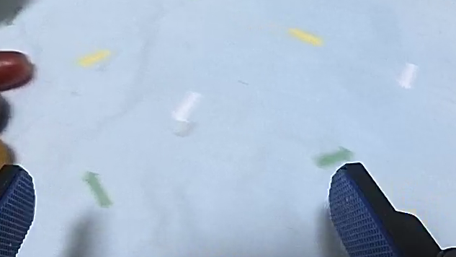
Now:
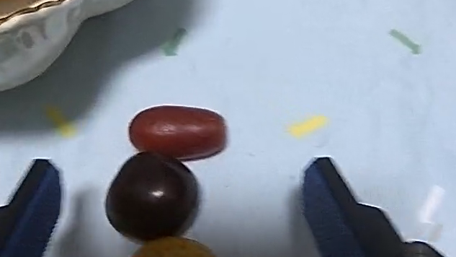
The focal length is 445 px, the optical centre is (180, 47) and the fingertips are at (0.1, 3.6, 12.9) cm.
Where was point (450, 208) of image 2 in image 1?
[206, 109]
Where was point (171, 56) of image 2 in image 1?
[9, 25]
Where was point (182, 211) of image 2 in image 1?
out of view
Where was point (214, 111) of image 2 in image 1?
[22, 52]
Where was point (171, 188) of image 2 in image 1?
out of view
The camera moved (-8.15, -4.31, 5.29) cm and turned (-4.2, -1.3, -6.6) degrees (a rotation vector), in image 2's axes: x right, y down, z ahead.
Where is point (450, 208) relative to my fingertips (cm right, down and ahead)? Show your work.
Same point in image 1: (206, 109)
Lens distortion: too large to triangulate
Depth by eye ≈ 12.7 cm
Right of the camera ≈ 9.4 cm
Down from the camera ≈ 5.6 cm
Offset = (right, down, depth) − fingertips = (9.4, 5.6, 12.7) − (0.1, 3.6, 12.9) = (9.3, 2.0, -0.2) cm
Between the fingers? no
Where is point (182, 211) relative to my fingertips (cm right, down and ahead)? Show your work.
Same point in image 1: out of view, so can't triangulate
Depth by eye ≈ 12.4 cm
Right of the camera ≈ 0.1 cm
Down from the camera ≈ 4.8 cm
Offset = (right, down, depth) − fingertips = (0.1, 4.8, 12.4) − (0.1, 3.6, 12.9) = (0.0, 1.2, -0.5) cm
Between the fingers? yes
